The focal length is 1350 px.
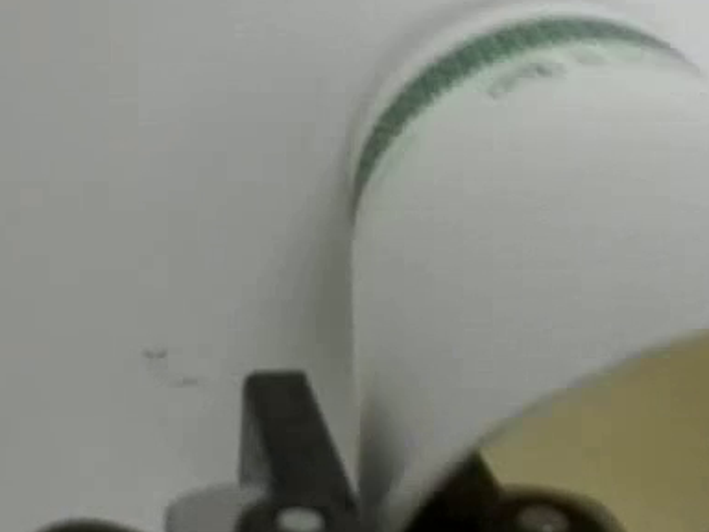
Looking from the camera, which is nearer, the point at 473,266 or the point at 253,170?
the point at 473,266

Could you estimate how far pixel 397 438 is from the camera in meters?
0.154

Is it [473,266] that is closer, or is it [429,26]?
[473,266]

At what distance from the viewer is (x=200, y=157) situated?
0.227 m

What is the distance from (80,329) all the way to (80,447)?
0.025 metres

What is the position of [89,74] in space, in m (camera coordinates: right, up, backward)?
(-0.043, 0.031, -0.217)

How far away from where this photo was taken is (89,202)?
226mm

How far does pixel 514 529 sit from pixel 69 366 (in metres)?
0.126

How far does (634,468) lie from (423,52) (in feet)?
0.235

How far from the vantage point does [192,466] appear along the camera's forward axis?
253 mm

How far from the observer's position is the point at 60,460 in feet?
0.810

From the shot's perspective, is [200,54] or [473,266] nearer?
[473,266]

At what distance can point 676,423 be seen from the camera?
21.4 cm

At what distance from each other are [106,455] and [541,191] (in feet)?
0.376

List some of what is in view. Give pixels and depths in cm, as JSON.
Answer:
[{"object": "white paper cup", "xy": [617, 204], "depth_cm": 15.8}]

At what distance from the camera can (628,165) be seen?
166 millimetres

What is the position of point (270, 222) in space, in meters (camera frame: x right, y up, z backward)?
(-0.015, 0.007, -0.234)

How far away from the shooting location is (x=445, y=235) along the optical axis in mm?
170
